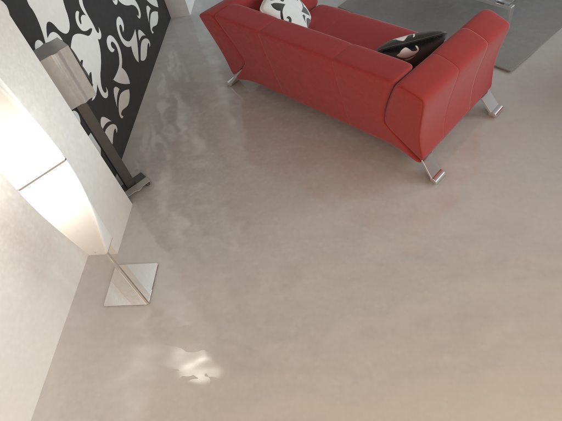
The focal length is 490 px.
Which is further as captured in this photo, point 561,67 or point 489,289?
point 561,67

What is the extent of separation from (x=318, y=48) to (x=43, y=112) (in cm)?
151

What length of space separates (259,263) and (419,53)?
152cm

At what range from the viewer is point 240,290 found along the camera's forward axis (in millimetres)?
2746

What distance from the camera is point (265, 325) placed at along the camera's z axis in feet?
8.49

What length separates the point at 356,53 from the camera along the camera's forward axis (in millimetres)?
2707

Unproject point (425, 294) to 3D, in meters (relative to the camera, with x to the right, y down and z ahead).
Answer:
(0.75, 0.44, 2.54)

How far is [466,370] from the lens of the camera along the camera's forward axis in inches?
89.4

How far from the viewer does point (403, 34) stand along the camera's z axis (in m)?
3.32

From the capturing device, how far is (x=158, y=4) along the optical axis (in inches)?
178

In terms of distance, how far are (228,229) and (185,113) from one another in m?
1.28

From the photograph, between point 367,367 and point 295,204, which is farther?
point 295,204

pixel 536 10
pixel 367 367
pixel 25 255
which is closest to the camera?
pixel 367 367

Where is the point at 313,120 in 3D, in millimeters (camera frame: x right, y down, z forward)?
(233, -650, 3525)

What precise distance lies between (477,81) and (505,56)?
796mm

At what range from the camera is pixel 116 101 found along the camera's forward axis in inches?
142

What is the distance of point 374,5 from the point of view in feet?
14.2

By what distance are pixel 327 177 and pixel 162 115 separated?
60.4 inches

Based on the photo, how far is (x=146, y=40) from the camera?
4.21 m

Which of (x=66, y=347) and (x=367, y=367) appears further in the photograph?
(x=66, y=347)

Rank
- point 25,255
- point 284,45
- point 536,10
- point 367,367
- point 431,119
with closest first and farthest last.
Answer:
point 367,367
point 25,255
point 431,119
point 284,45
point 536,10

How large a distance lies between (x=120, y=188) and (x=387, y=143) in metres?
1.79

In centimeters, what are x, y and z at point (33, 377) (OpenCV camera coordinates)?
(-128, 87, 252)
